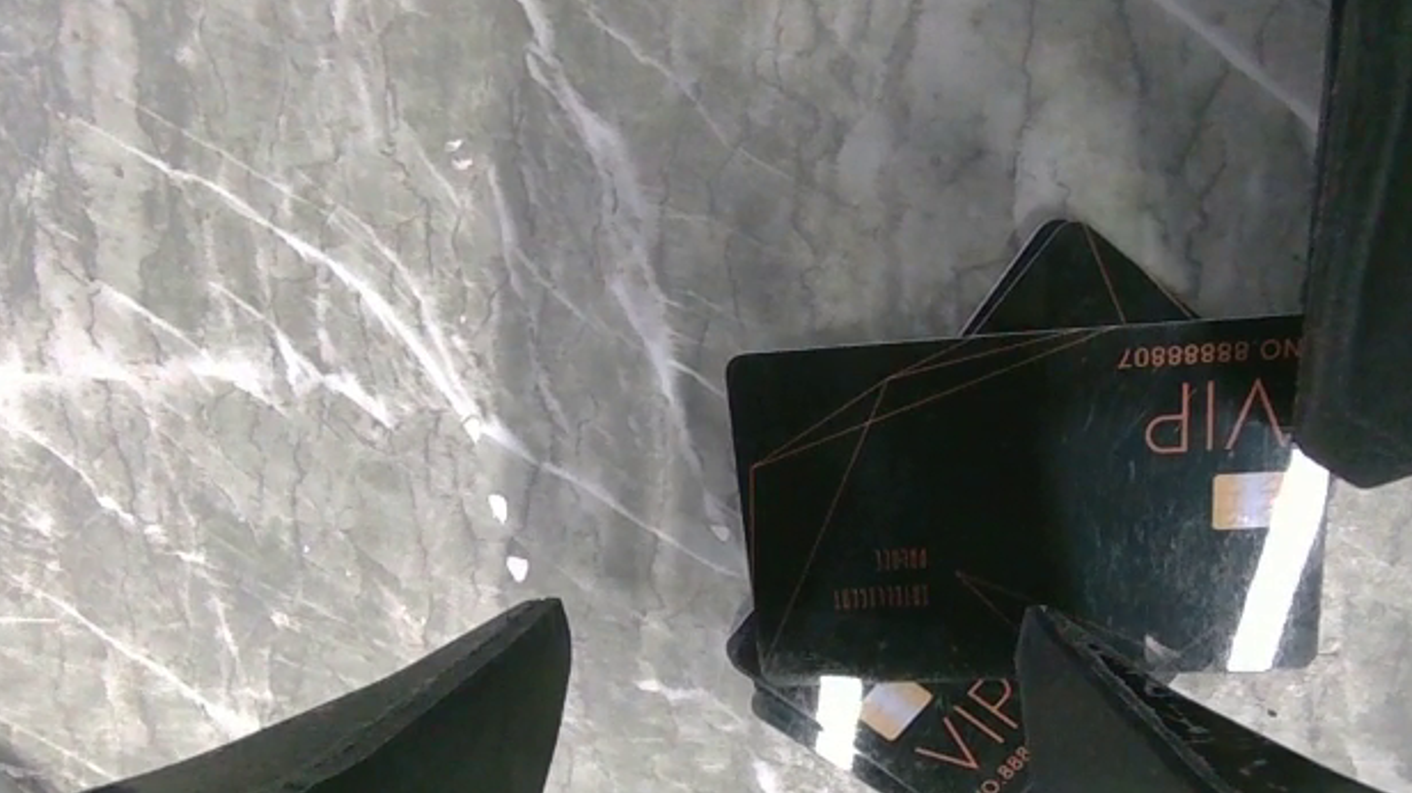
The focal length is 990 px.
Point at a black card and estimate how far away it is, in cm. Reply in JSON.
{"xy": [986, 475], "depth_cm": 14.6}
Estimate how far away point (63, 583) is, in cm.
17.6
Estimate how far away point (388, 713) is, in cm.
9.6
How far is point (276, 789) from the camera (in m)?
0.076
